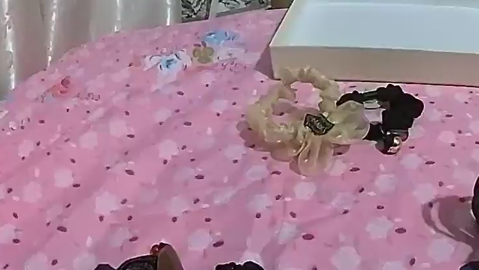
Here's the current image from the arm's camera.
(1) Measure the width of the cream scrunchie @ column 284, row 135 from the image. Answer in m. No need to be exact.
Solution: 0.06 metres.
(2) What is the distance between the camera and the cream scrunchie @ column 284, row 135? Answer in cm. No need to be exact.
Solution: 27 centimetres.
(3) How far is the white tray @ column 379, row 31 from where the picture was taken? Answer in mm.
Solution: 443 millimetres.
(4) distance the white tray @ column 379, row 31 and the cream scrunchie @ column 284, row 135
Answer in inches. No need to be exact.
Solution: 9 inches.
